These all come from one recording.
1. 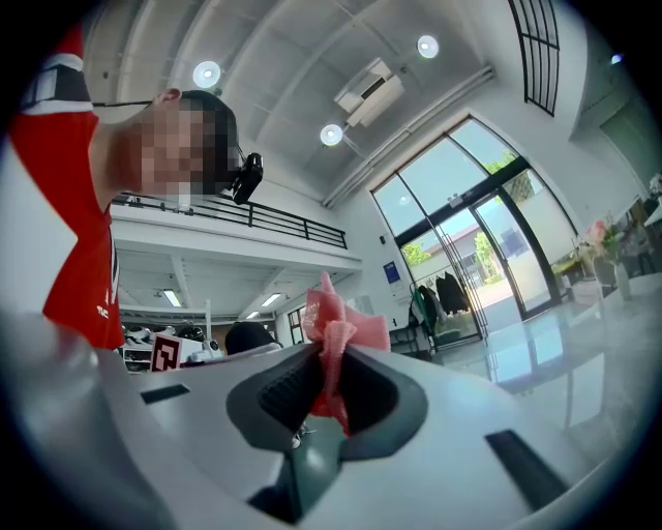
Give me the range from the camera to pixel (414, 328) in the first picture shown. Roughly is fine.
9 feet

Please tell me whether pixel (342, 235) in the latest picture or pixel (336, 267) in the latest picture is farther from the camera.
pixel (342, 235) in the latest picture

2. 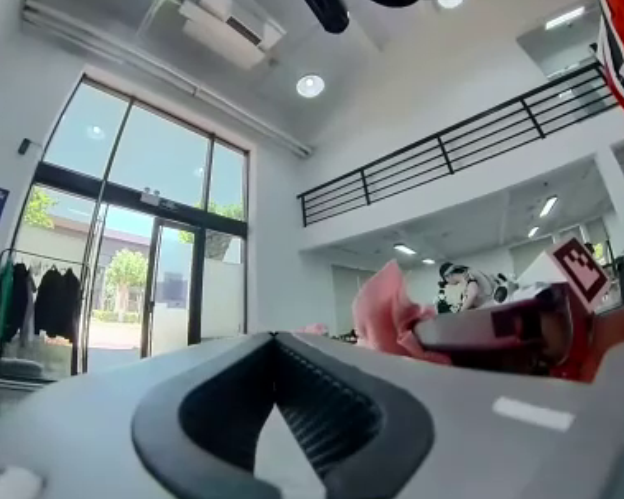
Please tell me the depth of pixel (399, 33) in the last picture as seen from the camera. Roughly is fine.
14 feet

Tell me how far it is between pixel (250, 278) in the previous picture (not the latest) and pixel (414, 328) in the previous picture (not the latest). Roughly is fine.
13 feet

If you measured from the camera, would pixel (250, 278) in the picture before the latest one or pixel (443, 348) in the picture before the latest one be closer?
pixel (443, 348) in the picture before the latest one

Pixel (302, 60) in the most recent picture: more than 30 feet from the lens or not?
nope

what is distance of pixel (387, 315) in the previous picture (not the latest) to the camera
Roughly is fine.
11 feet

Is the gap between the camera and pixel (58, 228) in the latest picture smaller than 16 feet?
yep

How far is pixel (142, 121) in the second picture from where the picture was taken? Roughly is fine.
11 feet

